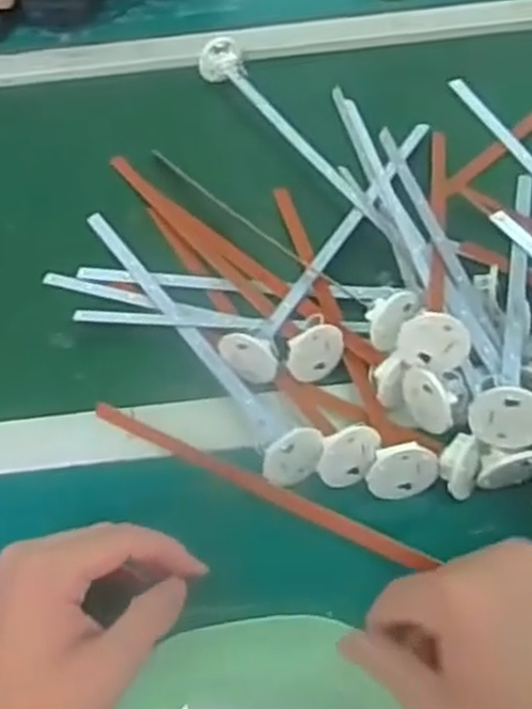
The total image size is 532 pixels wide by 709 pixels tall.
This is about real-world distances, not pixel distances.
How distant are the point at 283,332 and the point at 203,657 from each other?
0.210m

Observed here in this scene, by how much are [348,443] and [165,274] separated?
0.701 ft

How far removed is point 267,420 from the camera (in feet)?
1.603

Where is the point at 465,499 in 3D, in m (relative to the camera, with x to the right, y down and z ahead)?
(0.109, 0.079, 0.455)

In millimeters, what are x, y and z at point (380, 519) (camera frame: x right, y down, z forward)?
(66, 96, 479)

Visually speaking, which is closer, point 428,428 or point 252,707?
point 252,707

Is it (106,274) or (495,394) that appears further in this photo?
(106,274)

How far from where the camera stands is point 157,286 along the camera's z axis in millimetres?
590

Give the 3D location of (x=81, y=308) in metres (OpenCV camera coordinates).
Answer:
(-0.128, -0.032, 0.579)

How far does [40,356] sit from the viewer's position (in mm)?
566

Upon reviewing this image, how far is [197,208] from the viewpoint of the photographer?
25.09 inches

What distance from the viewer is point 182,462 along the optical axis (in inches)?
19.20

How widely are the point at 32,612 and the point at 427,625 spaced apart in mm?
165

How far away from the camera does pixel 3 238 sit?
2.116 ft

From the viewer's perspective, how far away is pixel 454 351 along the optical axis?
47.1cm

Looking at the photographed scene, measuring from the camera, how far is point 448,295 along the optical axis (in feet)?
1.713

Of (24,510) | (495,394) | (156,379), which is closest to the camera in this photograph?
(495,394)

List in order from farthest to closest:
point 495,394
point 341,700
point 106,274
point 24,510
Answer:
point 106,274 → point 24,510 → point 495,394 → point 341,700

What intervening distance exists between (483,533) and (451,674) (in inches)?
5.59

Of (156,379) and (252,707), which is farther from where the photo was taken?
(156,379)

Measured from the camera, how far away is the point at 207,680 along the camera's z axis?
0.397 metres

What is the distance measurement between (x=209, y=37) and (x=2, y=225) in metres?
0.259

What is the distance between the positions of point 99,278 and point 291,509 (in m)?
0.244
